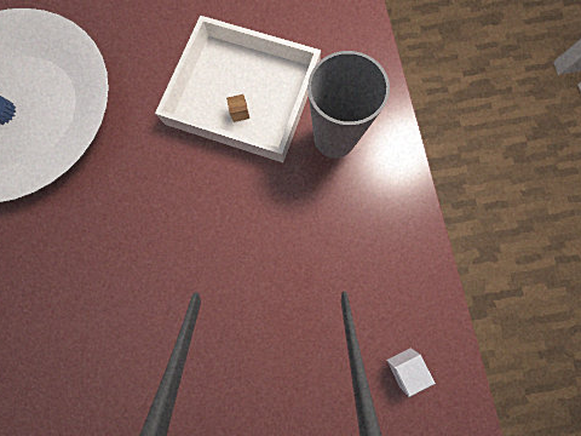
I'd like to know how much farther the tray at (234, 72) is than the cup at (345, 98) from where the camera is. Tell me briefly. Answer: That's about 5.8 centimeters.
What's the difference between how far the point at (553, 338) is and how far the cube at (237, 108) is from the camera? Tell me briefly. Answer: Around 81.1 centimeters deeper.
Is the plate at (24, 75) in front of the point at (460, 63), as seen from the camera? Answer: yes
